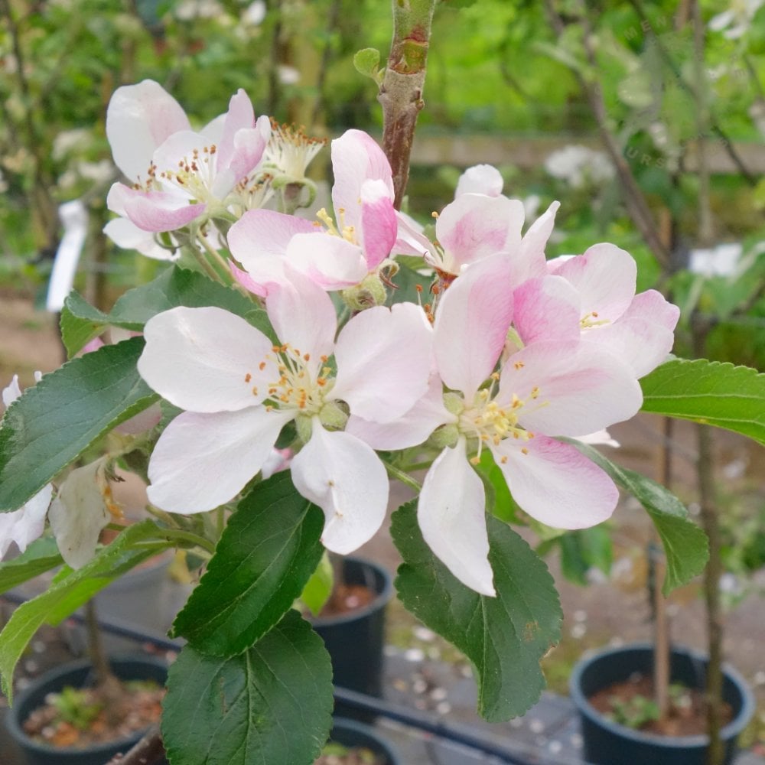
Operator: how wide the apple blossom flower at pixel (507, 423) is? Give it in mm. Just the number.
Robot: 52
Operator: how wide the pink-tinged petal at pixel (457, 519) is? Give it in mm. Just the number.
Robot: 10
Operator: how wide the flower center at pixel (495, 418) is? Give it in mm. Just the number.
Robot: 13
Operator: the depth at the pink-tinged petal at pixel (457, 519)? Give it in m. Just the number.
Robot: 0.236
